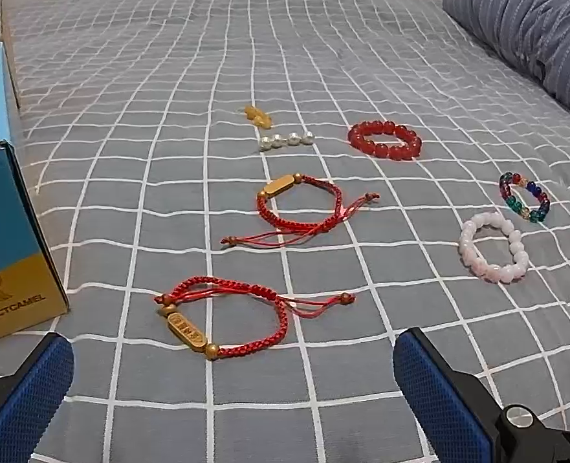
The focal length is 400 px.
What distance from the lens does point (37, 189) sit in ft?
0.947

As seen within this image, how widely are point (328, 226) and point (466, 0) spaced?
0.992 m

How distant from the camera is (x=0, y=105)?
15.8 cm

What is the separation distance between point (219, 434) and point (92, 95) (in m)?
0.461

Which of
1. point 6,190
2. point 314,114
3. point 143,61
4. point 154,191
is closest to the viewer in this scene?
point 6,190

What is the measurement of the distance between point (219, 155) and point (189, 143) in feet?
0.127

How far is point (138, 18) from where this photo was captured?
83.1cm

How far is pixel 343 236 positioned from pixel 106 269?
160 millimetres

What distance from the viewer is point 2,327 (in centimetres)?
18.2

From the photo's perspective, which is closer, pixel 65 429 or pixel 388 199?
pixel 65 429

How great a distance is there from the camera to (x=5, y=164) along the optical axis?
13.7cm

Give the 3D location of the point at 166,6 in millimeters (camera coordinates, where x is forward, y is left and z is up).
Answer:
(884, 292, 591)

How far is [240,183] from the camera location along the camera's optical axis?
31.0cm

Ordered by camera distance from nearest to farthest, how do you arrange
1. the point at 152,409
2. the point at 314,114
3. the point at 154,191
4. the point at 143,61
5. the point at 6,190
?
1. the point at 6,190
2. the point at 152,409
3. the point at 154,191
4. the point at 314,114
5. the point at 143,61

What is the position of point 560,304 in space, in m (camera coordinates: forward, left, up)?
(0.240, -0.207, -0.053)

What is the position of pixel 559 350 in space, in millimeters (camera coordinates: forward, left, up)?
(205, -182, -76)

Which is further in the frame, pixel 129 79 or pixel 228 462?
pixel 129 79

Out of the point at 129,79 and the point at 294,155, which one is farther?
the point at 129,79

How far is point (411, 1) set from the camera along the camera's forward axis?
3.394 ft

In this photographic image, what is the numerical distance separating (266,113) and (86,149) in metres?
0.199

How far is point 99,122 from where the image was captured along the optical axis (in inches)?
15.18

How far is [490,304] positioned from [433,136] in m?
0.237

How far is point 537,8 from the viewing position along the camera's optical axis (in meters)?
0.639
